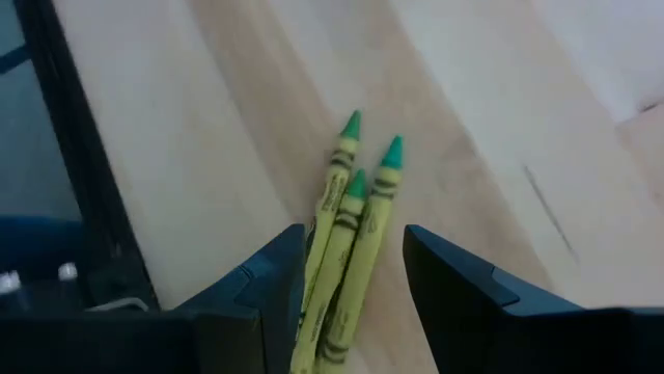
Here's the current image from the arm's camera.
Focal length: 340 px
From the current fingertip position, the yellow-green crayon at pixel (337, 339) is reached by moving 0.8 centimeters left, 3.2 centimeters down and 0.8 centimeters back.
Measured from the fingertips in the gripper frame, the olive-yellow crayon at pixel (337, 175) lies 0.8 centimeters left, 1.7 centimeters up and 1.9 centimeters forward.
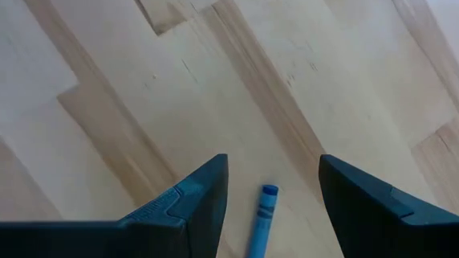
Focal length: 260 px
From the current fingertip position, the blue crayon is reached by moving 1.1 centimeters left, 5.8 centimeters down and 1.1 centimeters forward.
